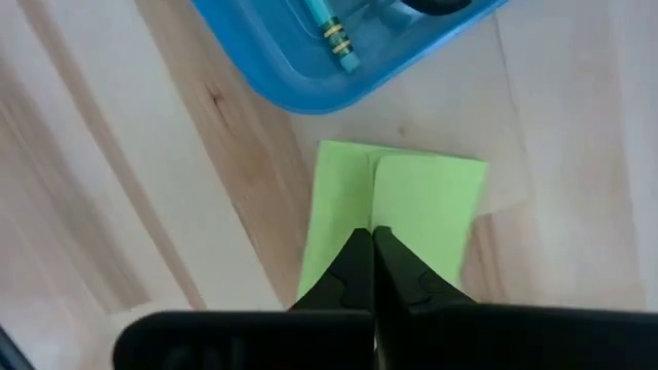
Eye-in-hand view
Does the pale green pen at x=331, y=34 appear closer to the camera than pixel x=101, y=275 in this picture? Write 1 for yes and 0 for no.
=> 1
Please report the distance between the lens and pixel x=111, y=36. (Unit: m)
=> 0.128 m
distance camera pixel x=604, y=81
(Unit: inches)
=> 5.4 in
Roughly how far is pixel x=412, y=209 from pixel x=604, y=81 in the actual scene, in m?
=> 0.098 m
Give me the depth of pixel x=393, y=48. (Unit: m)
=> 0.126 m
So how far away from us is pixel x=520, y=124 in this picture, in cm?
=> 14.2 cm
